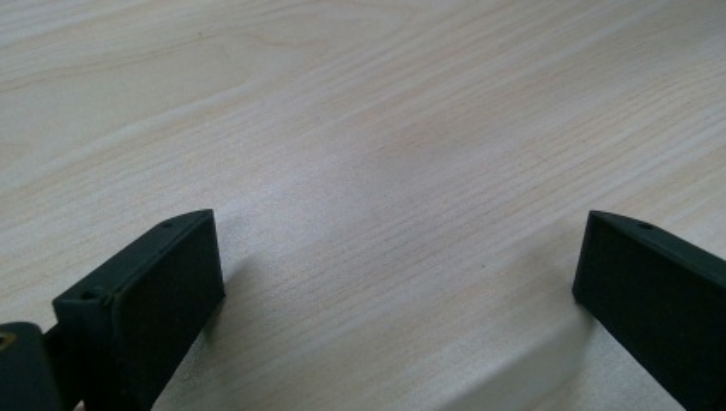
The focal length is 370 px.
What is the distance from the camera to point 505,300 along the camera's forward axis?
9.7cm

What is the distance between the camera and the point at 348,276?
0.327 ft

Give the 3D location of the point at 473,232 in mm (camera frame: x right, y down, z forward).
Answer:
(32, 8, 105)

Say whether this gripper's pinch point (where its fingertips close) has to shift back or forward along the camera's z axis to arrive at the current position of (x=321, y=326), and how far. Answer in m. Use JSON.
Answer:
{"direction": "back", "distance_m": 0.019}

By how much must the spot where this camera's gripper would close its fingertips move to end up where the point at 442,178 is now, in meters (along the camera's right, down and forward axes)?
(0.014, -0.014, 0.000)

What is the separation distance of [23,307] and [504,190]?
0.14 m

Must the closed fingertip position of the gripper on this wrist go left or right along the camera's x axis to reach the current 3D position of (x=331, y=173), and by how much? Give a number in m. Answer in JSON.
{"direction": "left", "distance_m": 0.020}

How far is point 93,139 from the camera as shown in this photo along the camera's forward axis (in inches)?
4.70

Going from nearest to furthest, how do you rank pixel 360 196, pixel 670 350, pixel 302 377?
pixel 670 350, pixel 302 377, pixel 360 196

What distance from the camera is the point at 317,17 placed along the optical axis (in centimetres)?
14.4

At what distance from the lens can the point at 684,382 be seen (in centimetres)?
6.1

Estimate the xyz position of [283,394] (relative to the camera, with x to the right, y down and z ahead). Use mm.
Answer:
(-18, 45, 88)

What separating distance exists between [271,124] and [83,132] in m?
0.06

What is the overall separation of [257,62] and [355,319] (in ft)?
0.32

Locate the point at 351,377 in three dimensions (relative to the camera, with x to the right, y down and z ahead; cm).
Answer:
(-0.2, 4.2, 8.9)

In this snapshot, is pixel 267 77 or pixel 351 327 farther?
pixel 267 77

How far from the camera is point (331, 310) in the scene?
96mm

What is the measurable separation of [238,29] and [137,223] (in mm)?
82

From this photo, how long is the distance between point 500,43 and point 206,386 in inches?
5.73

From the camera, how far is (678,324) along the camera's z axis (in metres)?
0.06

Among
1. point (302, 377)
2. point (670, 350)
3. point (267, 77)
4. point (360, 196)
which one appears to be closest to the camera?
point (670, 350)

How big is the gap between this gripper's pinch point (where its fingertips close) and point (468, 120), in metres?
0.04

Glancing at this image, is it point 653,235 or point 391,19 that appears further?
point 391,19

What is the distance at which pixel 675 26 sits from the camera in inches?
5.51

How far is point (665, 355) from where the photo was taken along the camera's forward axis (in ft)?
0.21

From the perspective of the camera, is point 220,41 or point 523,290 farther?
point 220,41

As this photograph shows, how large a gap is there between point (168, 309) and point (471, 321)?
7.0cm
